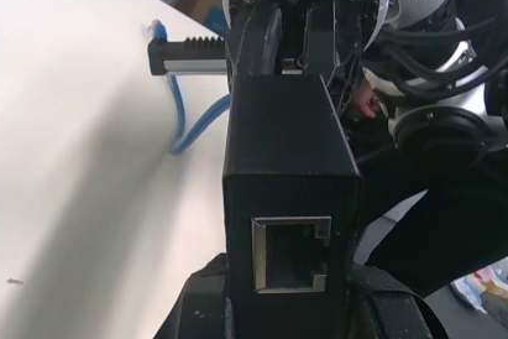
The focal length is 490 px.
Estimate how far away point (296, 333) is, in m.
0.081
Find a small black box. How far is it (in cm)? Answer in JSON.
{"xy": [292, 177], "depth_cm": 7.0}
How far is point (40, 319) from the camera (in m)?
0.200
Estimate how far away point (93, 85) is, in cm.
35.4
